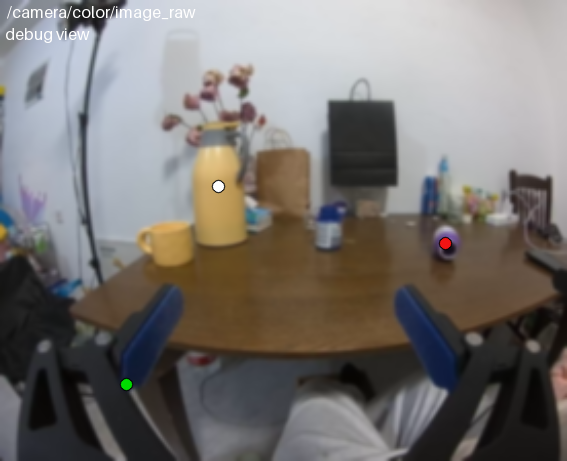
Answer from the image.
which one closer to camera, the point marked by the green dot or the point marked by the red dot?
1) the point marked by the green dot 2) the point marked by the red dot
1
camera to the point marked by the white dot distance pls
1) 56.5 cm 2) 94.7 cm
1
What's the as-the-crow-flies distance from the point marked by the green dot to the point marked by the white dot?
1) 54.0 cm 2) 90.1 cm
1
